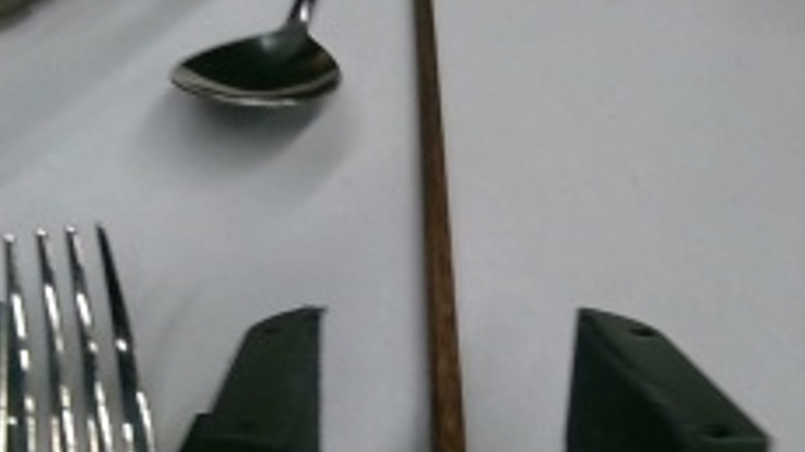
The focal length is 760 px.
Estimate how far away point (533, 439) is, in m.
0.143
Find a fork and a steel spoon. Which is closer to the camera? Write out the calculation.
Fork: pixel (78, 436), depth ≈ 13.2 cm
Steel spoon: pixel (274, 68), depth ≈ 17.8 cm
Comparison: 13.2 < 17.8
Closer: fork
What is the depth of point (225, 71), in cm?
17.5
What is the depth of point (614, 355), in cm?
8.7
